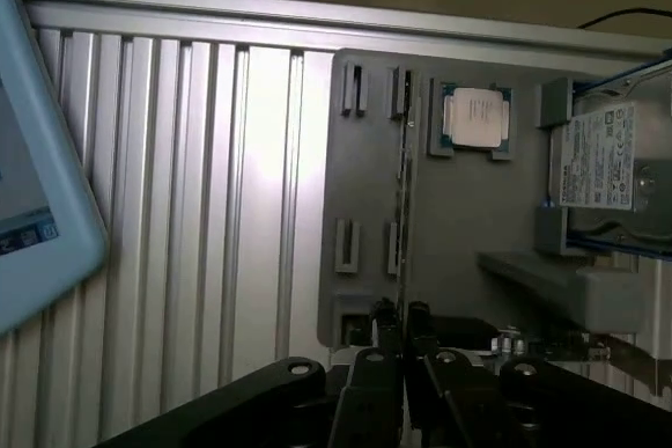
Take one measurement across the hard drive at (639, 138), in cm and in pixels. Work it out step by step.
Real size ≈ 10.4 cm
Edge pixels: (638, 69), (642, 253)
Size in the image = √((642 - 638)² + (253 - 69)²) = 184 px
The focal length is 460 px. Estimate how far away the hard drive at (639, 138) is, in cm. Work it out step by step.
Distance = focal length · real size / size in the image = 460 · 10.4 / 184 = 26.0 cm
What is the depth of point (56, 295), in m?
0.278
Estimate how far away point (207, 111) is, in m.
0.325
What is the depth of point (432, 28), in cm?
34.5
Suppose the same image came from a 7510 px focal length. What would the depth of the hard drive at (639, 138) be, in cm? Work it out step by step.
Distance = focal length · real size / size in the image = 7510 · 10.4 / 184 = 424.5 cm
